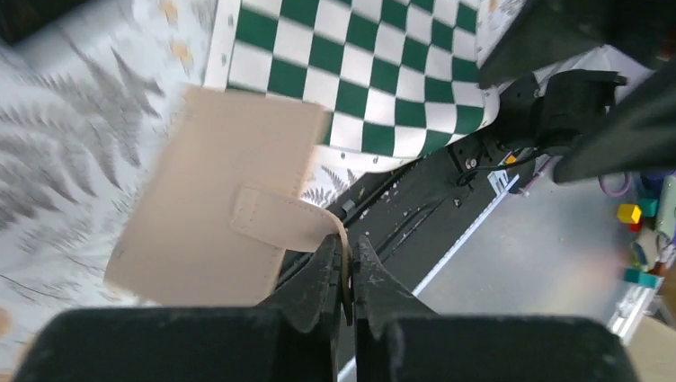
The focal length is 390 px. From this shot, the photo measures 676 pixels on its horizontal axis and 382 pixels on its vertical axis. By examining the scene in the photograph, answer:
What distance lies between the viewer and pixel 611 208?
67.8cm

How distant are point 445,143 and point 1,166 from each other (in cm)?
40.9

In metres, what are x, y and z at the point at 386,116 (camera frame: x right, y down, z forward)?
(0.056, -0.084, 0.435)

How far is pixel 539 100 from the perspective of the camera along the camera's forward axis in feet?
1.502

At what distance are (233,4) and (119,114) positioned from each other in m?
0.140

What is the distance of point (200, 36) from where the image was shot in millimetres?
343

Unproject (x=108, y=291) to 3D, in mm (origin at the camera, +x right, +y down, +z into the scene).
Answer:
(-185, 81, 315)

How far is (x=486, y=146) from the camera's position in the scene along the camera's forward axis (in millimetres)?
495

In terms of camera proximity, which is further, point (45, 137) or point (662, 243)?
point (662, 243)

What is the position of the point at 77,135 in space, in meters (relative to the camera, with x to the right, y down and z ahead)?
(-0.200, -0.043, 0.303)

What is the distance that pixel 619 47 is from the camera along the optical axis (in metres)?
0.211

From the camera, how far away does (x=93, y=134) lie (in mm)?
308

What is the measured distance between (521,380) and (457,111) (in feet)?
1.484

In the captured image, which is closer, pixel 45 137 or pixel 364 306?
pixel 364 306

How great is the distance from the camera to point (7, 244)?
28.6 cm

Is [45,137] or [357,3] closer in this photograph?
[45,137]

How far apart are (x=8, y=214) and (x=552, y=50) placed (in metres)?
0.382

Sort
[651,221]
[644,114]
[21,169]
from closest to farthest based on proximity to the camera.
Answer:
[644,114] → [21,169] → [651,221]

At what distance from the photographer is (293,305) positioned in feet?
0.263

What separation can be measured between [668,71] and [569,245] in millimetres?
570

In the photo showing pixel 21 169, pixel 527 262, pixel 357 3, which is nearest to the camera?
pixel 21 169

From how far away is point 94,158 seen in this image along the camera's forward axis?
0.309 m

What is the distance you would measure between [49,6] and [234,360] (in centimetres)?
31.5
